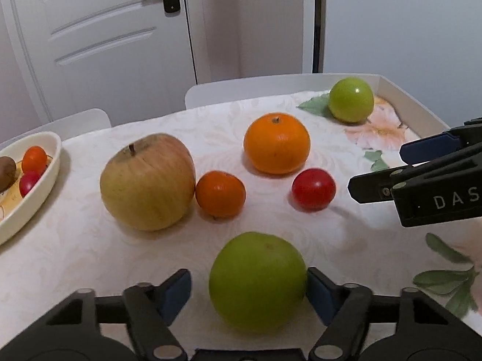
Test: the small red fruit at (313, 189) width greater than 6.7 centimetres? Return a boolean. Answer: False
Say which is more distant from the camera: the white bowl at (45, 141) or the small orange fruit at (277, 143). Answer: white bowl
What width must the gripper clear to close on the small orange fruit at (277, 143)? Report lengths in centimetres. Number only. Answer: 5.6
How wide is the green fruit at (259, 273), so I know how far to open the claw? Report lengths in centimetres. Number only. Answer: 4.5
